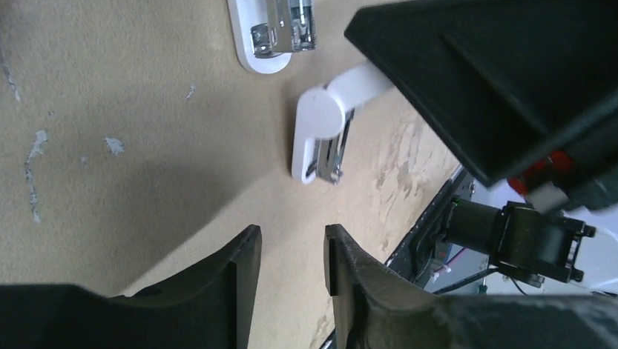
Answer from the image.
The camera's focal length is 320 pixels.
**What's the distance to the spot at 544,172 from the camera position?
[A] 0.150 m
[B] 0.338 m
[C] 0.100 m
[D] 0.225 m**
[C] 0.100 m

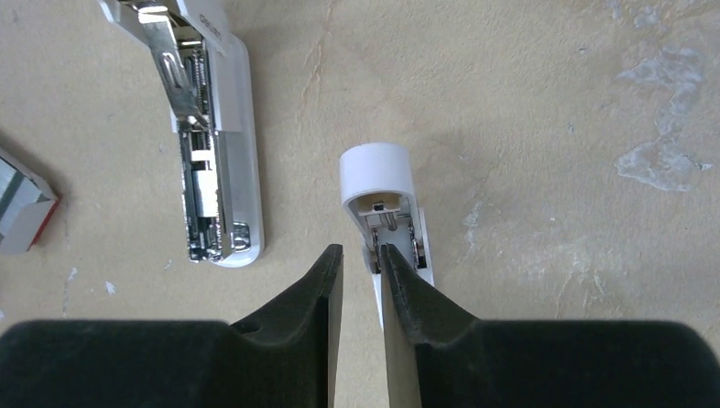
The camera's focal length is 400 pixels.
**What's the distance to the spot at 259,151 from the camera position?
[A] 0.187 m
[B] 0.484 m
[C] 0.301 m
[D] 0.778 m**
[A] 0.187 m

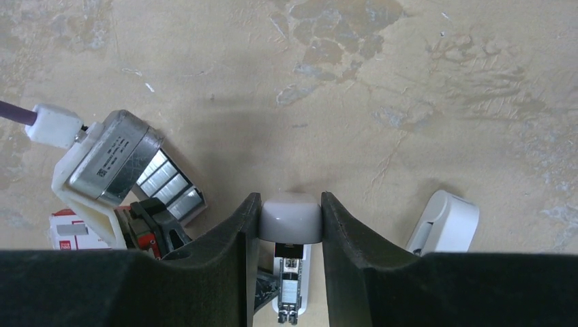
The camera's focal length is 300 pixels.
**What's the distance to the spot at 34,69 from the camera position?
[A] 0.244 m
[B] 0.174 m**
[A] 0.244 m

